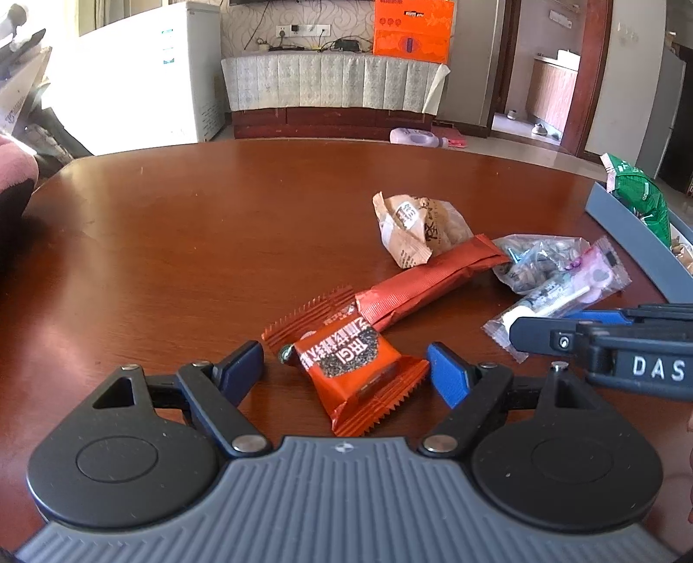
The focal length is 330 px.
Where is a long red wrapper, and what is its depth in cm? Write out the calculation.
Pixel: (425, 285)
Edges: (423, 264), (439, 296)
Apparent size = sqrt((439 - 423)^2 + (296 - 264)^2) = 36 px
Physical size ≈ 2.2 cm
Depth = focal length * physical size / apparent size = 330 * 2.2 / 36 = 20.2 cm
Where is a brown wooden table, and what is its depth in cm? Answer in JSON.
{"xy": [173, 242], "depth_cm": 23.2}
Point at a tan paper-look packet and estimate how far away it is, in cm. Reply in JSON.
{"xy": [415, 225], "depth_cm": 19.4}
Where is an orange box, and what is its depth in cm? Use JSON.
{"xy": [412, 30], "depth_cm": 130.0}
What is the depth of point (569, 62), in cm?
206.7
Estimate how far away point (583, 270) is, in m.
0.151
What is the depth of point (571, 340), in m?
0.131
